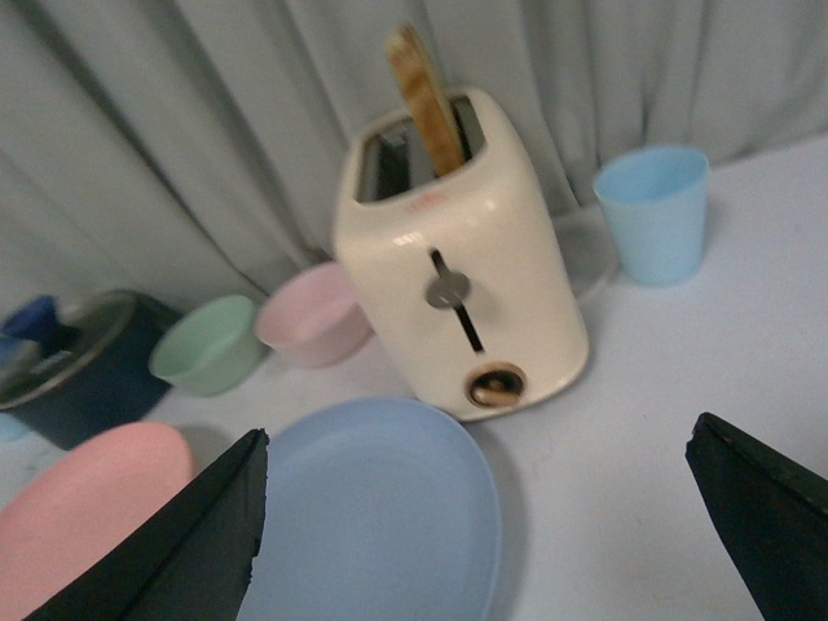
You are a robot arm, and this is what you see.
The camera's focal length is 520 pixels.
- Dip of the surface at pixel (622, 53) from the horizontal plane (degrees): 85
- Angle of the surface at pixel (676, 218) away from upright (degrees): 6
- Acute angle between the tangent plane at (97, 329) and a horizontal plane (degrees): 4
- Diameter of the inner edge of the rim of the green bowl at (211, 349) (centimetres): 10.9
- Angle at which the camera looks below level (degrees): 36
